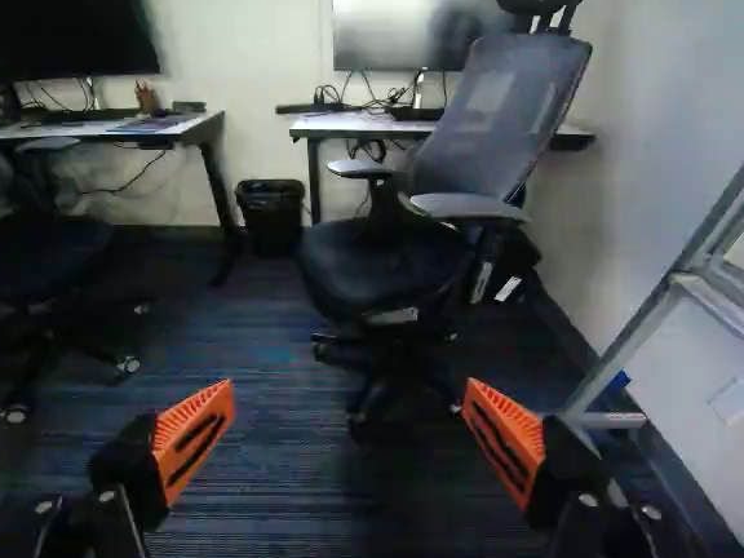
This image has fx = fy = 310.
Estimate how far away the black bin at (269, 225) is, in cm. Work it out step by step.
Real size ~ 44.1 cm
Edge pixels: (269, 180), (269, 256)
Apparent size = 256 - 180 = 76 px
Depth = focal length * real size / apparent size = 310 * 44.1 / 76 = 179.9 cm
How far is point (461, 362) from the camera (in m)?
1.296
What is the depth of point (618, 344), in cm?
76.9
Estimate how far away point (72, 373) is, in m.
1.223
